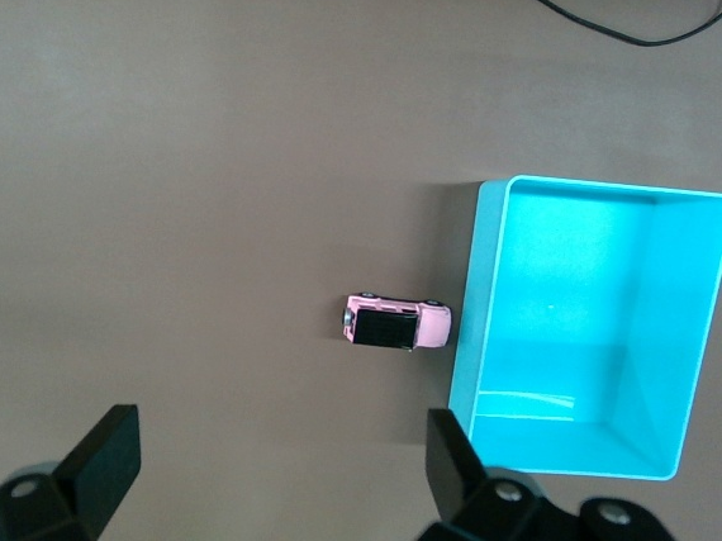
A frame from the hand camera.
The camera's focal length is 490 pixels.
Question: What's the actual width across the car, in mm?
Answer: 58mm

Question: Need the car's length. (Unit: mm)
Answer: 128mm

Question: Range to the turquoise bin, in mm?
Answer: 601mm

Question: Give the depth of the car relative to the camera. (Unit: mm)
Answer: 553mm

